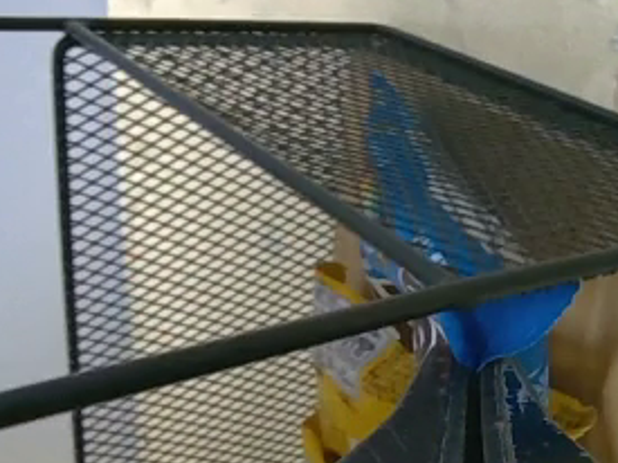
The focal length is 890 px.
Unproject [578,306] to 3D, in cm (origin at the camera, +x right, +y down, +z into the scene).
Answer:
(6.3, 1.8, 20.1)

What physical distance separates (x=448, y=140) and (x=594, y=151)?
30mm

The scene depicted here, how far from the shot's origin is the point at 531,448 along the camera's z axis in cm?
9.5

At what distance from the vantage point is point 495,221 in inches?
5.50

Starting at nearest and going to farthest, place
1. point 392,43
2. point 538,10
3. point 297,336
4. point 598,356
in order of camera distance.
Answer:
point 297,336, point 598,356, point 538,10, point 392,43

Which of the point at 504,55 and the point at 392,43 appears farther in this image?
the point at 392,43

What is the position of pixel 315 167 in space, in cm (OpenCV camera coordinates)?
(0.2, -1.1, 15.8)

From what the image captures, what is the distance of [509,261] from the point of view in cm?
12.4

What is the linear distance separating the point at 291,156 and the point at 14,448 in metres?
0.421

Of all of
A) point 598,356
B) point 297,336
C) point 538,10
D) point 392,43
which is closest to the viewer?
point 297,336

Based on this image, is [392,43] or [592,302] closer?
[592,302]

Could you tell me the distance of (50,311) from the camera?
517 millimetres

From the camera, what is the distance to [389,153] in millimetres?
170

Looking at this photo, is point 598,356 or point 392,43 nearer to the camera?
point 598,356

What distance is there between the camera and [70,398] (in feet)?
0.287

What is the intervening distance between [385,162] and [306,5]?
166mm

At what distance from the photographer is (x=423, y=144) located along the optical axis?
17.7 cm

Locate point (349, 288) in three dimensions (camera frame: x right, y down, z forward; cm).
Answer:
(1.3, 1.8, 27.5)

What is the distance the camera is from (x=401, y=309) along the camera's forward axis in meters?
0.104

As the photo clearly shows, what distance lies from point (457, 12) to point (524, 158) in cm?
8.9

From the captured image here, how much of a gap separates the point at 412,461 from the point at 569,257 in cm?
4.0

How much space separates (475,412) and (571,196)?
55 mm

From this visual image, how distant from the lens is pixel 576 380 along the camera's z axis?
0.670 feet
